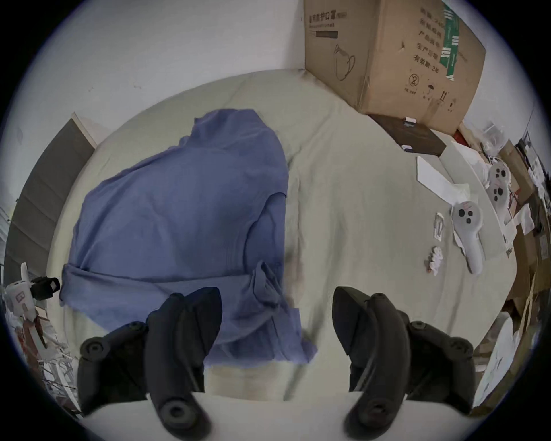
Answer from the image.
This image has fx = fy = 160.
[request] Estimate the camera's range to point <155, 127>.
A. 8.8 cm B. 40.6 cm C. 18.9 cm
[reply] B.
[request] Depth of point <339, 302> from the viewer?
A. 9.3 cm B. 5.5 cm
[reply] A.
[request] Am I right that point <205, 341> is closer to the camera than point <297, 137>, or not?
A. Yes B. No
[reply] A.
[request] Need depth of point <215, 105> from the camera.
A. 40.1 cm B. 81.3 cm
[reply] A.
[request] dist point <366, 276> to point <205, 341>?
A. 27.9 cm B. 17.4 cm
[reply] B.
[request] please estimate depth for point <138, 192>
A. 13.8 cm B. 25.9 cm
[reply] B.
[request] Estimate the camera's range to point <366, 276>.
A. 8.3 cm B. 16.4 cm
[reply] B.
